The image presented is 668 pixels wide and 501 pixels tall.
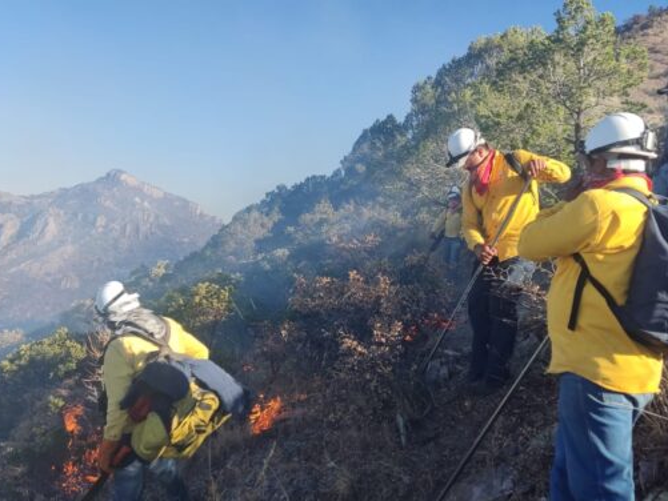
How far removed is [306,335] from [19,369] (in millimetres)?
17233

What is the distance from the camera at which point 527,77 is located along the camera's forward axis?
11.5 m

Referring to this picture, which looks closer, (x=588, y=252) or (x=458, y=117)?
(x=588, y=252)

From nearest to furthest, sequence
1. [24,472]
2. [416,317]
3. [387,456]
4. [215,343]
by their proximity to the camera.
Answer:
[387,456] → [416,317] → [24,472] → [215,343]

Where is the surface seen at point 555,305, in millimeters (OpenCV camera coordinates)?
(1080, 270, 2402)

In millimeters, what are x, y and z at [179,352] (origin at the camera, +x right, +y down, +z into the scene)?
(-1395, 924, 4652)

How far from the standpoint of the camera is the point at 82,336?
874 inches

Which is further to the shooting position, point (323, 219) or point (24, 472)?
point (323, 219)

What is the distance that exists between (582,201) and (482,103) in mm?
13529

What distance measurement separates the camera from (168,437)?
14.3ft

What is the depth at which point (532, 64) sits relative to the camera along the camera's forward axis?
11156 mm

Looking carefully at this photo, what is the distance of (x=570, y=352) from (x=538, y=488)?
1645 millimetres

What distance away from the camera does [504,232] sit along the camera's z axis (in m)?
4.29

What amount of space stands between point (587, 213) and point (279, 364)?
7235 mm

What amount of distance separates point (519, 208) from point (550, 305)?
201cm

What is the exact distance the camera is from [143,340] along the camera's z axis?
442 centimetres

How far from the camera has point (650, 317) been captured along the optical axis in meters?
2.01

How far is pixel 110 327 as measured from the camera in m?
4.67

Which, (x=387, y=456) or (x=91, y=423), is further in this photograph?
(x=91, y=423)

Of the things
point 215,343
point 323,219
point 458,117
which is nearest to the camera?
point 215,343

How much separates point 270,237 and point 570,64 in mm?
56748

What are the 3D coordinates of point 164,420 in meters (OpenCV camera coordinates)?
(-1.42, 1.43, 4.34)

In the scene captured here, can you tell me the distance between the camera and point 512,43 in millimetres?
22485
